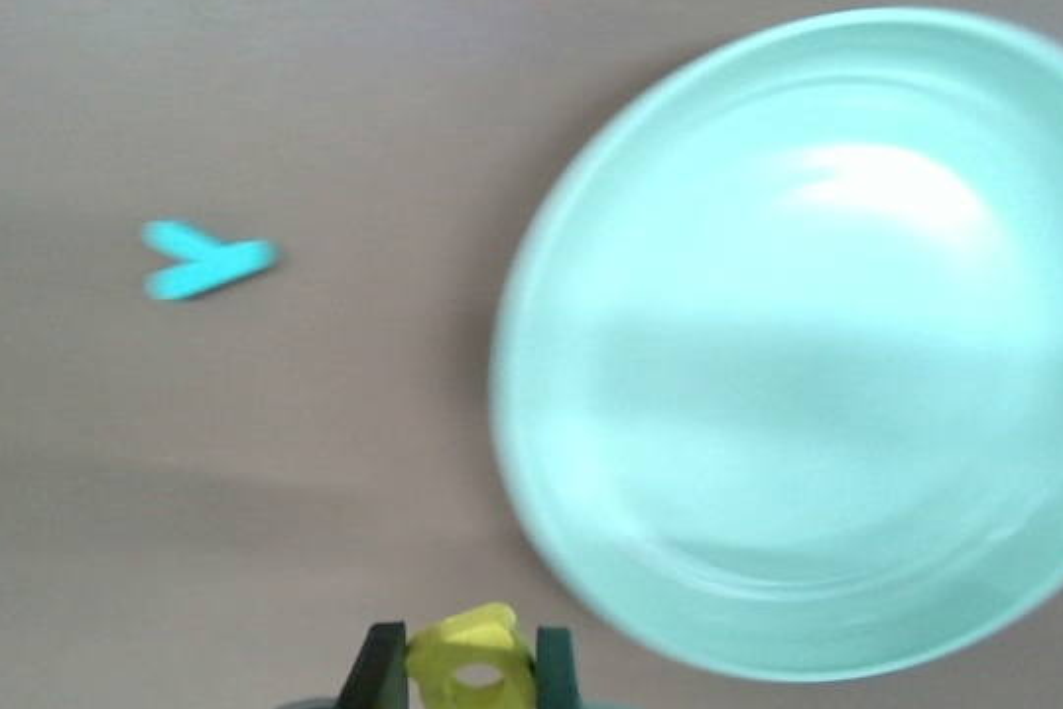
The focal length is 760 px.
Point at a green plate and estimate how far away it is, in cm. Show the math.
Location: (823, 339)
Endpoints: (820, 18), (820, 678)
Apparent size = 678 - 18 = 660 px
Real size: about 19.8 cm
Distance = focal length * real size / apparent size = 760 * 19.8 / 660 = 22.8 cm
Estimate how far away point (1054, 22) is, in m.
0.21
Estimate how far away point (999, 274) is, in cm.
22.8
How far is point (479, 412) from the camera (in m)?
0.24
